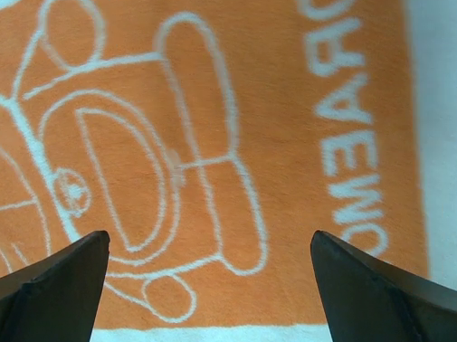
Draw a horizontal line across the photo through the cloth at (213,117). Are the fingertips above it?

no

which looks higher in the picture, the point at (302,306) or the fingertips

the fingertips

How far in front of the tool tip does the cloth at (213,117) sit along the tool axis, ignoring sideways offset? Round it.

9 cm

